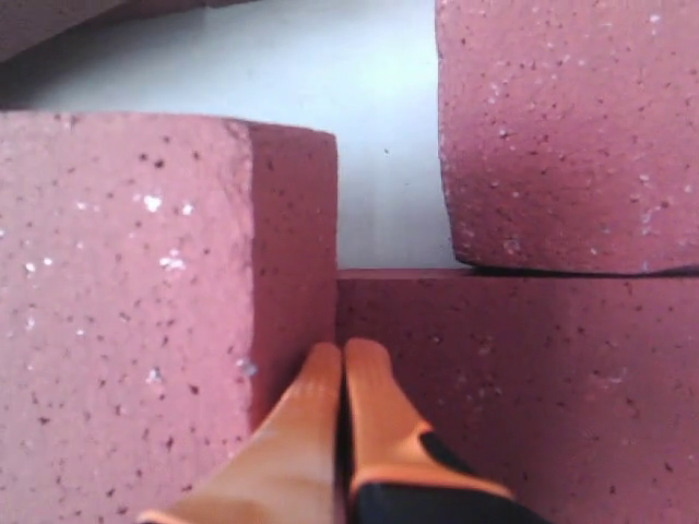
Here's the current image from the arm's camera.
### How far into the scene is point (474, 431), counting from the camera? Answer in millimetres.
About 162 mm from the camera.

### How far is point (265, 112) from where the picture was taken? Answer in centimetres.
The camera is 24 cm from point (265, 112).

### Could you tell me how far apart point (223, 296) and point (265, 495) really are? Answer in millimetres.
Close to 43 mm.

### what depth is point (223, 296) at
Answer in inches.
4 in from the camera.

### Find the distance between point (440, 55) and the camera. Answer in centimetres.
Estimated at 16 cm.

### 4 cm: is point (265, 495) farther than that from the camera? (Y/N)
Y

